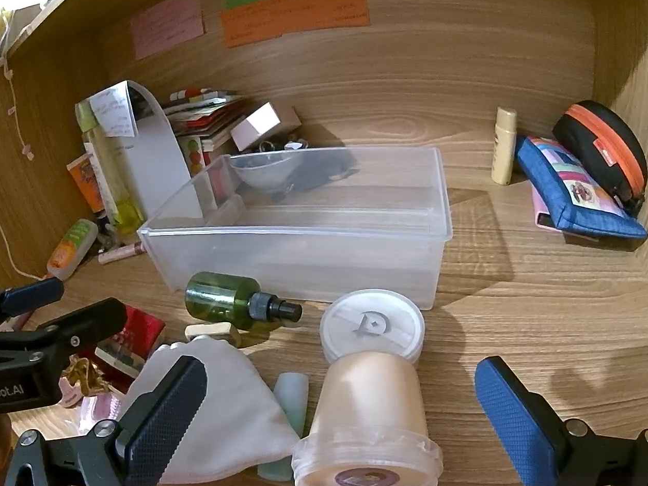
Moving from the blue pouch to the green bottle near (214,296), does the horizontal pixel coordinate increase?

No

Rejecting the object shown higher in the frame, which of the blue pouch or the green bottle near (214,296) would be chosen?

The green bottle

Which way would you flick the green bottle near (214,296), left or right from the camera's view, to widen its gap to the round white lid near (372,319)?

Left

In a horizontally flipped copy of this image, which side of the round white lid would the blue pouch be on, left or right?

Left

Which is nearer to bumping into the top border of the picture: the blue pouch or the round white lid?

The blue pouch

